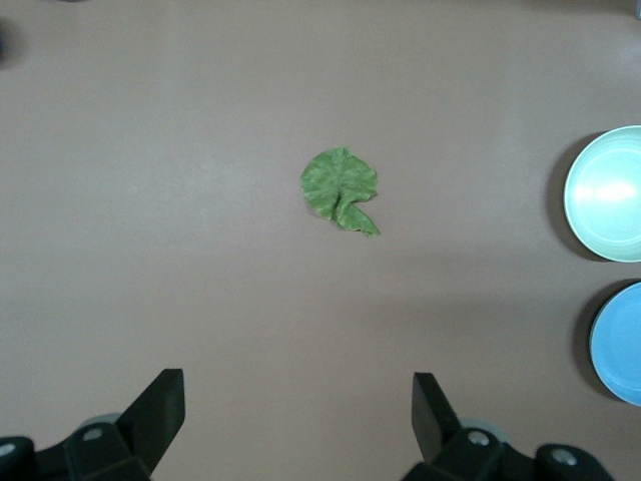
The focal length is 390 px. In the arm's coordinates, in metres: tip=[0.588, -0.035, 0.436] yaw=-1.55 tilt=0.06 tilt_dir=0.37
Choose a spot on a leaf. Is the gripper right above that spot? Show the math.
Leaf: pixel (337, 179)
Going straight down, the gripper lands at: (323, 275)
Offset right in the image: about 0.025 m
Offset up in the image: about 0.145 m
Image right, in the arm's axes = (cos(yaw), sin(yaw)) = (cos(-1.55), sin(-1.55)) = (0.021, -1.000)
Image up, in the arm's axes = (-sin(yaw), cos(yaw)) = (1.000, 0.021)
Move = offset right * image right + offset up * image up = 0.025 * (0.021, -1.000) + 0.145 * (1.000, 0.021) = (0.146, -0.022) m
Goal = tip + move = (0.588, -0.035) + (0.146, -0.022) = (0.734, -0.057) m
Distance to move = sqrt(0.146^2 + (-0.022)^2) = 0.148 m
Lined up (within 0.02 m)? 0.148 >= 0.02, so no
